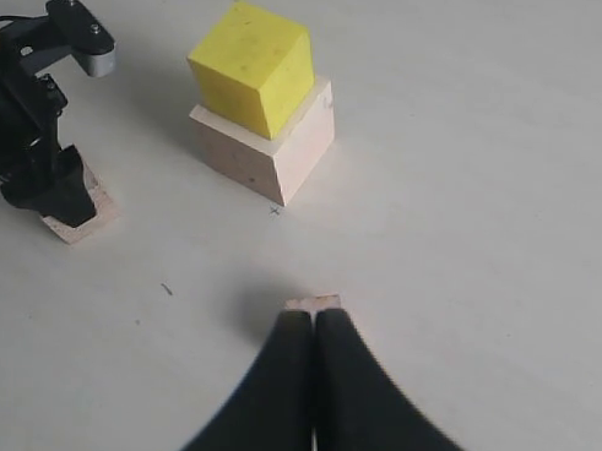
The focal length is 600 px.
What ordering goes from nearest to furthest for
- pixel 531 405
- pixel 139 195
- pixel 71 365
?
pixel 531 405, pixel 71 365, pixel 139 195

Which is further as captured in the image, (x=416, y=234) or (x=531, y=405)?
(x=416, y=234)

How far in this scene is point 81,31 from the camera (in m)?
0.383

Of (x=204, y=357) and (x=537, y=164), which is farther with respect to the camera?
(x=537, y=164)

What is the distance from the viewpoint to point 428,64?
1.821ft

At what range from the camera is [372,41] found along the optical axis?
0.573 metres

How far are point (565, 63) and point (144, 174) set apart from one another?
39.2 centimetres

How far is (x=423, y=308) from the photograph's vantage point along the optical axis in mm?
457

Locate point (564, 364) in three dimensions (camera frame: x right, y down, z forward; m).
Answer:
(0.184, 0.097, 0.431)

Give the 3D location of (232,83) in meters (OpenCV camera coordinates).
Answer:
(-0.045, -0.094, 0.395)

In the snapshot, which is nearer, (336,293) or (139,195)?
(336,293)

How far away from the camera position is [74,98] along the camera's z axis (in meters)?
0.574

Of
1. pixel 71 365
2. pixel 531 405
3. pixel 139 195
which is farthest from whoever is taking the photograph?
pixel 139 195

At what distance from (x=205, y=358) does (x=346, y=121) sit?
235 millimetres

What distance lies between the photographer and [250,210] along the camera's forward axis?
0.506 m

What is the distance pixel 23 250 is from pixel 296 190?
0.231 meters

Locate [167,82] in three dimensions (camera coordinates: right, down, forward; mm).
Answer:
(-128, -137, 573)

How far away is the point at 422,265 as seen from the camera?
1.547 feet

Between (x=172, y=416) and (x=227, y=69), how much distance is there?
0.246m

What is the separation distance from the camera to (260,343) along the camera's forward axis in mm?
457

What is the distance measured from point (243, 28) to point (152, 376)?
0.259 m

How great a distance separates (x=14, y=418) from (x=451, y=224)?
1.172 feet

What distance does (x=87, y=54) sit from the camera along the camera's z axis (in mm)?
383
